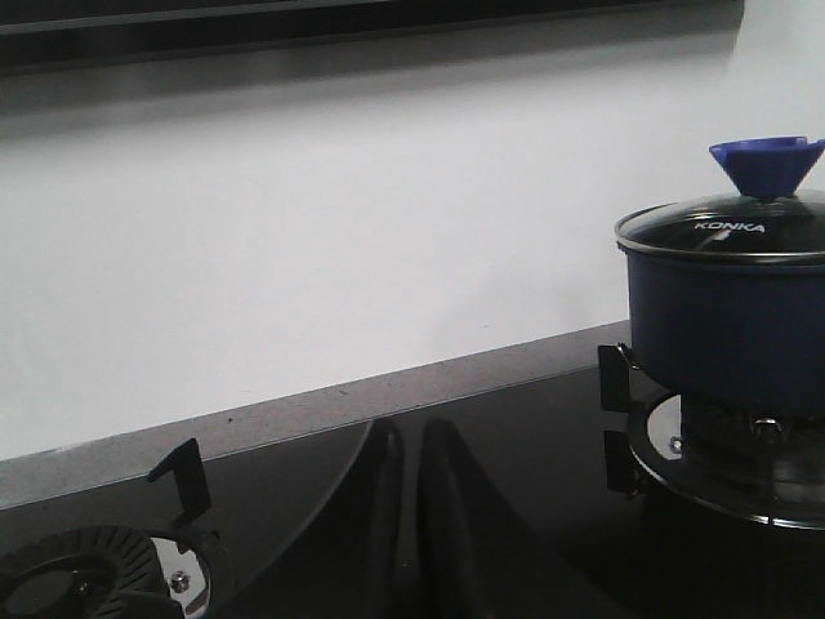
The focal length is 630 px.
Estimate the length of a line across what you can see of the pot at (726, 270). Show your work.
Actual size: about 14.6 cm
Edges: (720, 145), (720, 404)
Size in pixels = 404 - 145 = 259 px
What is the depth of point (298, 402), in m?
0.57
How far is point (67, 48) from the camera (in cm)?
43.4
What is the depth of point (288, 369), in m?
0.59
